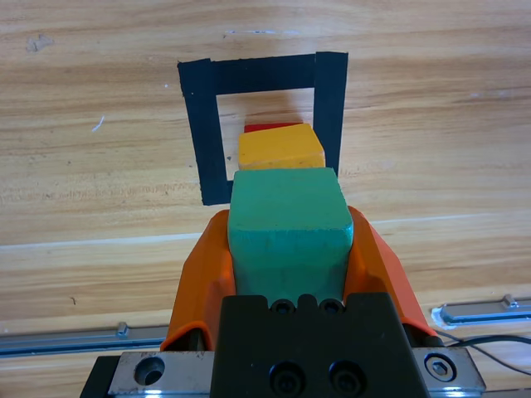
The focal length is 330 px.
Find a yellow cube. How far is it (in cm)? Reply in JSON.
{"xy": [290, 147], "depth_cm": 15.4}
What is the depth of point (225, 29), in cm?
18.5
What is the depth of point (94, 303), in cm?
30.5
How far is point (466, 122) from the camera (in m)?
0.223
